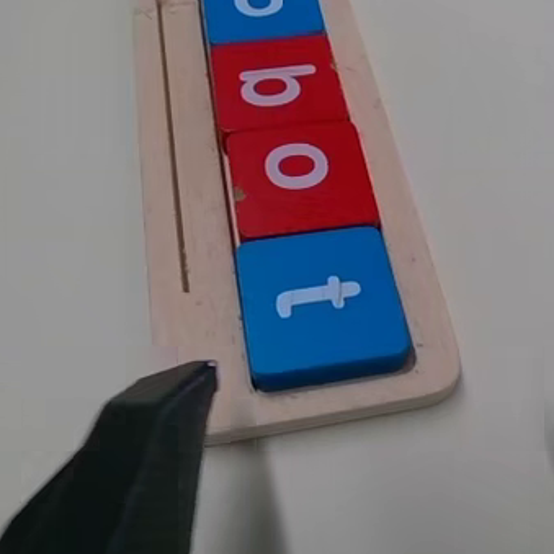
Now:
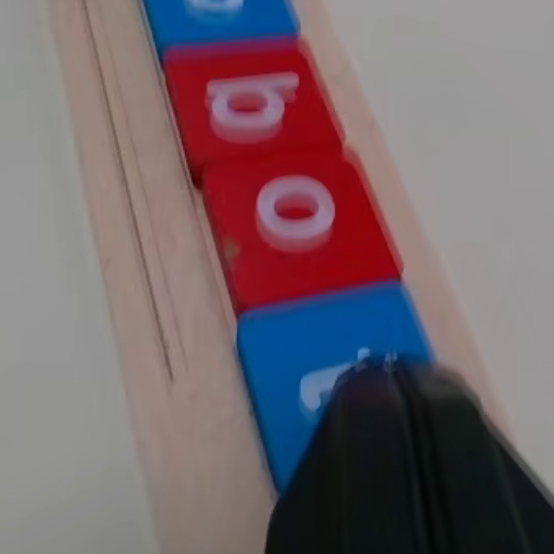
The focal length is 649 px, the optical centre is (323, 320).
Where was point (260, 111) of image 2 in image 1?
moved
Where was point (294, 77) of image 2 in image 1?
moved
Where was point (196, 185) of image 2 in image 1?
moved
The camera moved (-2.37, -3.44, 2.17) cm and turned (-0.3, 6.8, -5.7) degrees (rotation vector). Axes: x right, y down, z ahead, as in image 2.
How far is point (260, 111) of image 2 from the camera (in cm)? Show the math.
Match in image 1: it moved, so can't triangulate
Estimated depth: about 14.0 cm
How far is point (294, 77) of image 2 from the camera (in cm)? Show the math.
Match in image 1: it moved, so can't triangulate
Estimated depth: about 14.8 cm
